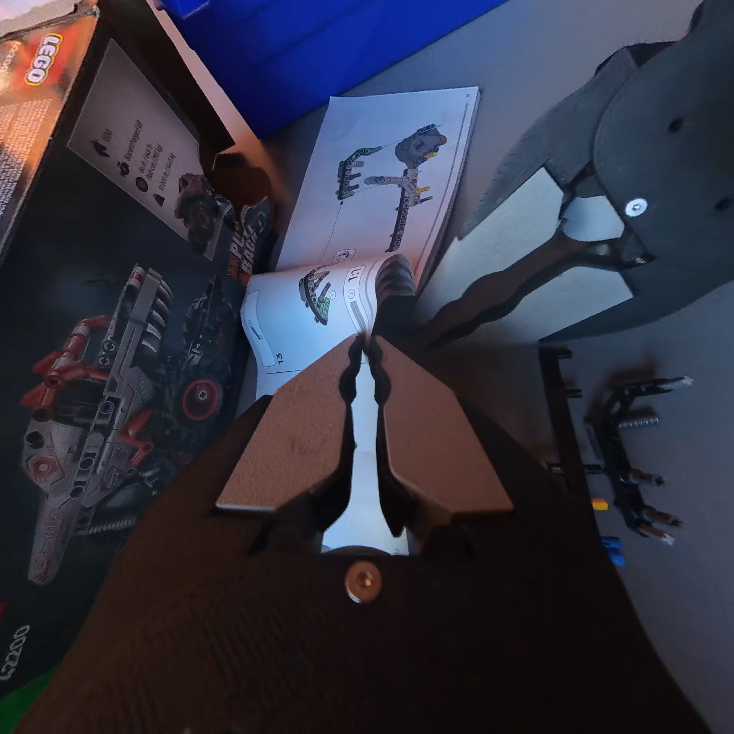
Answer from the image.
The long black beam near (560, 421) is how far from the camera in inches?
It's 7 inches away.
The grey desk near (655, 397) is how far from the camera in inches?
It's 7 inches away.
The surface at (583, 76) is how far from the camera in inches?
It's 9 inches away.
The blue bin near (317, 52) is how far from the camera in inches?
It's 9 inches away.
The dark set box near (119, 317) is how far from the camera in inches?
It's 5 inches away.
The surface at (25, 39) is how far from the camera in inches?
It's 5 inches away.
